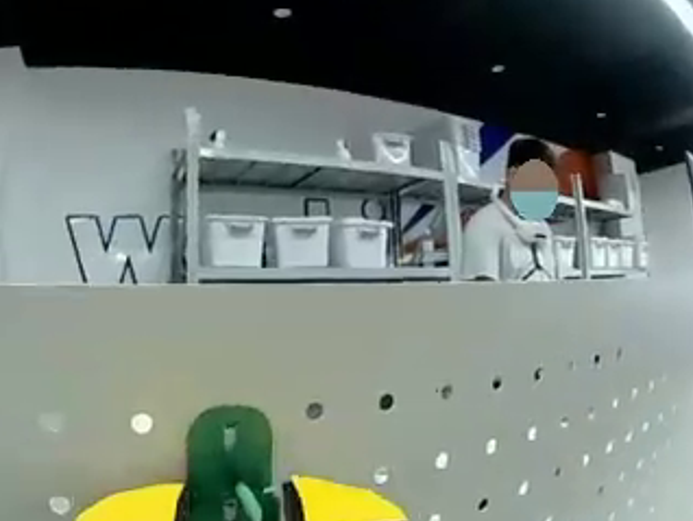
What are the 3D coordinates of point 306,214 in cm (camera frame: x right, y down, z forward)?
(-26.1, -29.8, 301.1)

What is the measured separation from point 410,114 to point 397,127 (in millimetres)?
197

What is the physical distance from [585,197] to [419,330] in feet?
16.54

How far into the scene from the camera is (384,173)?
264.1 cm

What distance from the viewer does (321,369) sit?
13.7 cm

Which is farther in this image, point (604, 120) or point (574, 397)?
point (604, 120)

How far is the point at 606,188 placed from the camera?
441.7cm

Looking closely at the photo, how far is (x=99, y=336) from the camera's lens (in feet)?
0.36

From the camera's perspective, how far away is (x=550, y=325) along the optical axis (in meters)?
0.19

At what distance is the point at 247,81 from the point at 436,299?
9.872ft

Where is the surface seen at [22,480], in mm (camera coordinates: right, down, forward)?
(-87, 64, 95)

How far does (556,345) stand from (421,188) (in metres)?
2.88

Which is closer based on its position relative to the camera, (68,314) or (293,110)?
(68,314)

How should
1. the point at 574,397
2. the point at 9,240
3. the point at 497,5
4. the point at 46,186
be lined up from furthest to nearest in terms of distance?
the point at 497,5 → the point at 46,186 → the point at 9,240 → the point at 574,397

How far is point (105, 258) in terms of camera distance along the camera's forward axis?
7.634ft

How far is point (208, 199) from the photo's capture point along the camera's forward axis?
8.592 ft

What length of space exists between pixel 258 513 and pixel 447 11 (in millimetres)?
2882

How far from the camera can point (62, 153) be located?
2237 millimetres

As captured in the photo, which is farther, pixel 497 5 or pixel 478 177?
pixel 478 177

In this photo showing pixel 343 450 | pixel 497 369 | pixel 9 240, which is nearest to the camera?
pixel 343 450

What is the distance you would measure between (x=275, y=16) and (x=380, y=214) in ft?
5.06

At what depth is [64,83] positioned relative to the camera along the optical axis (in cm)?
227.2

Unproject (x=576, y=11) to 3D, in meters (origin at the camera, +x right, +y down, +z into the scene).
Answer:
(1.603, -1.557, 2.425)
